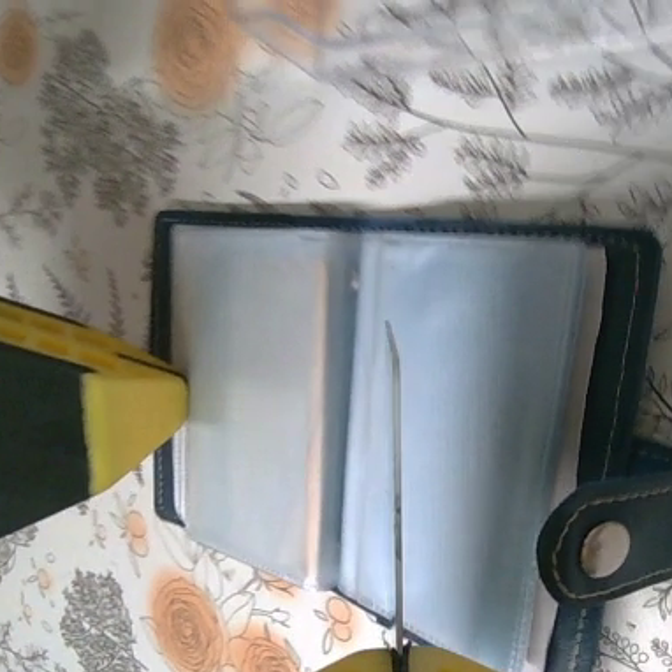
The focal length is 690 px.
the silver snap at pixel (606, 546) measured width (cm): 1
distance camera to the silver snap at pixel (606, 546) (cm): 12
